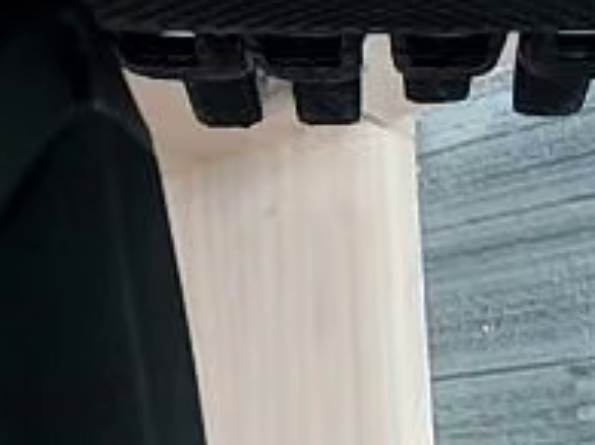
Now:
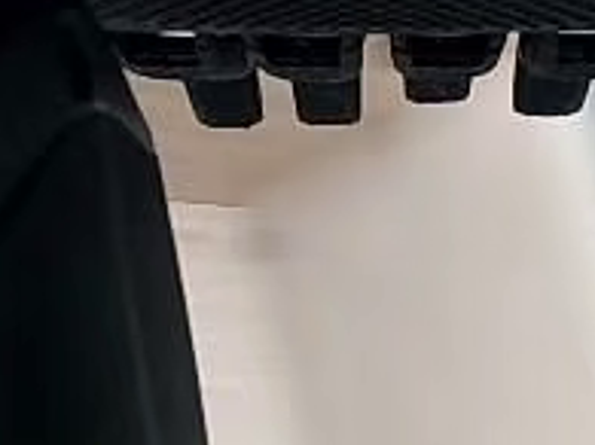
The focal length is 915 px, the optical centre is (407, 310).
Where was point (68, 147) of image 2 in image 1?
on the gripper
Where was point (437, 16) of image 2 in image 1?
on the gripper
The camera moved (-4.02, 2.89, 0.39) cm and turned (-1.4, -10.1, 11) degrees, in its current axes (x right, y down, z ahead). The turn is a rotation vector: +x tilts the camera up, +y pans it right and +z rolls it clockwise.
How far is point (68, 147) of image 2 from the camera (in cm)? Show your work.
Same point in image 1: it moves with the camera, so can't triangulate
Estimated depth ≈ 5.7 cm
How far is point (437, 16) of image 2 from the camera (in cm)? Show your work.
Same point in image 1: it moves with the camera, so can't triangulate
Estimated depth ≈ 8.4 cm
